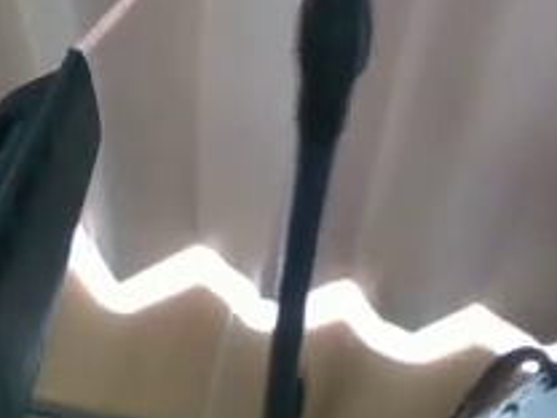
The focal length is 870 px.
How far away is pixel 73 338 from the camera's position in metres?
1.115

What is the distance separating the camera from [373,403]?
108.9 cm

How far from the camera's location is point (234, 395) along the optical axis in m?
1.078

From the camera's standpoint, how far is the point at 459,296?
1.152 m

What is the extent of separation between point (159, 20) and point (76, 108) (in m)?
0.664

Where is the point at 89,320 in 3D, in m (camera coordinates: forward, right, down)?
(1.127, -0.233, 0.136)

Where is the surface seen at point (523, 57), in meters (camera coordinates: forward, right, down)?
(0.863, 0.249, -0.153)

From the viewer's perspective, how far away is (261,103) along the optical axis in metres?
0.953

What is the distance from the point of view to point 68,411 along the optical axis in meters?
1.063

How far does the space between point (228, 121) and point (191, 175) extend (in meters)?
0.116

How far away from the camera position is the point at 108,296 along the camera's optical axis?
1141mm

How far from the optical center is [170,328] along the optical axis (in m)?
1.119

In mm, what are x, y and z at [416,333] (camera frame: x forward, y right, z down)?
(1147, 181, 162)

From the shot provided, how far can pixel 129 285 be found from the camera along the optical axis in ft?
3.774
